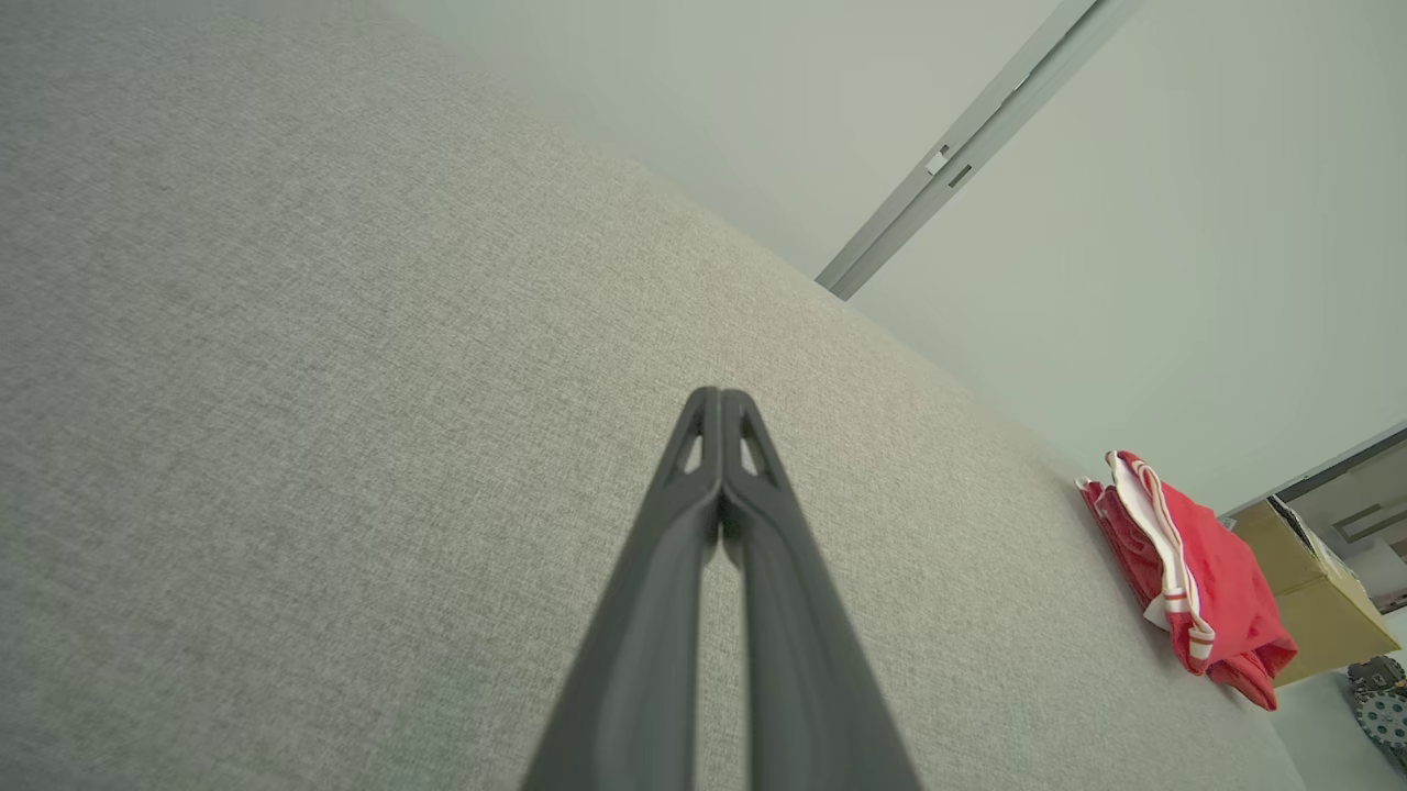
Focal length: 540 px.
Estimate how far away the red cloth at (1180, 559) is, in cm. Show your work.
Real size ≈ 20.1 cm
Edges: (1116, 474), (1271, 678)
Apparent size = √((1271 − 1116)² + (678 − 474)²) = 256 px
Distance from the camera = focal length × real size ÷ apparent size = 540 × 20.1 ÷ 256 = 42.4 cm
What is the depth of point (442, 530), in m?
0.165
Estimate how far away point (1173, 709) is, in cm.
34.0
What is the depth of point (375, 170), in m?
0.243
